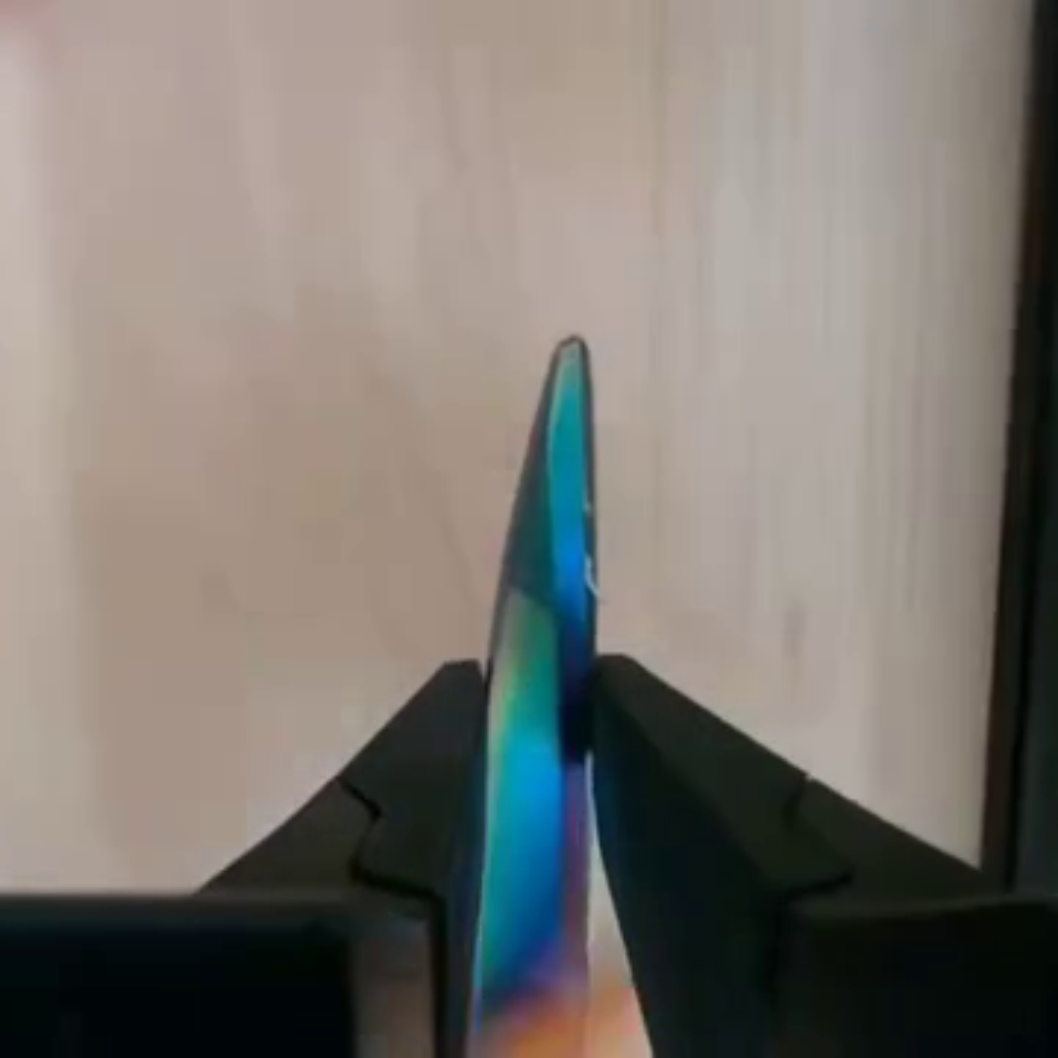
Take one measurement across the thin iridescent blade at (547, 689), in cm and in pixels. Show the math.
Actual size ≈ 1.0 cm
Edge pixels: (485, 687), (582, 691)
Size in pixels = √((582 - 485)² + (691 - 687)²) = 97 px
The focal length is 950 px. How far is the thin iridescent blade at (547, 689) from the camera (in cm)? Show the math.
Depth = focal length · actual size / size in pixels = 950 · 1.0 / 97 = 9.8 cm
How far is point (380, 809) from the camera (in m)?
0.07
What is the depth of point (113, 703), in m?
0.15
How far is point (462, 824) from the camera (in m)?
0.07
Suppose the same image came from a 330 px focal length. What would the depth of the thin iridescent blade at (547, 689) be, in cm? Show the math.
Depth = focal length · actual size / size in pixels = 330 · 1.0 / 97 = 3.4 cm
